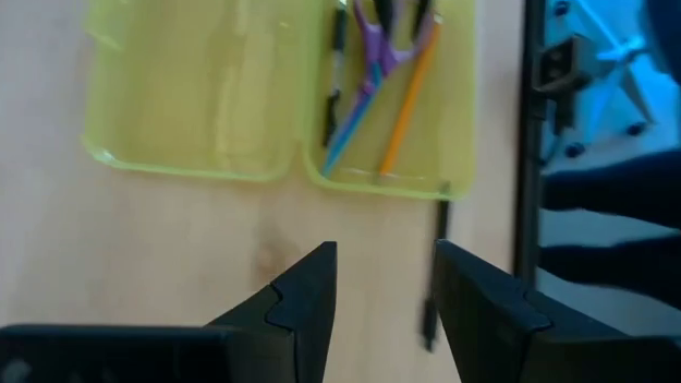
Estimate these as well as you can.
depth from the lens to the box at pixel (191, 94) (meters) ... 0.27
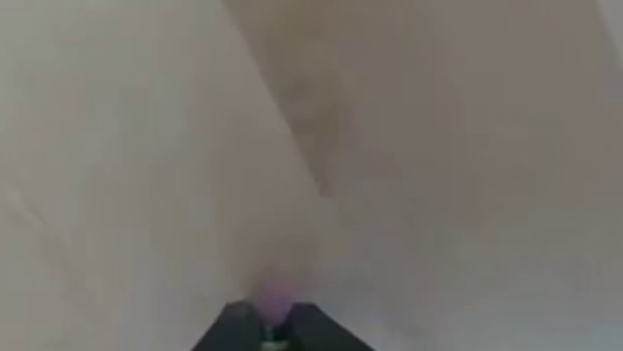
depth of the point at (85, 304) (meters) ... 0.11
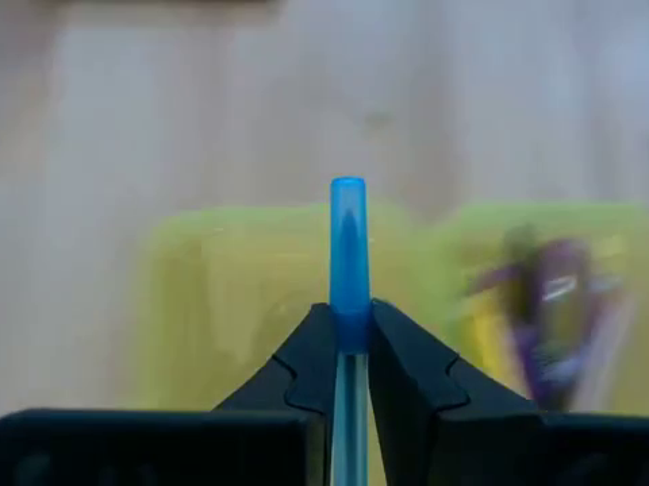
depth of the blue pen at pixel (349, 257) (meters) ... 0.10
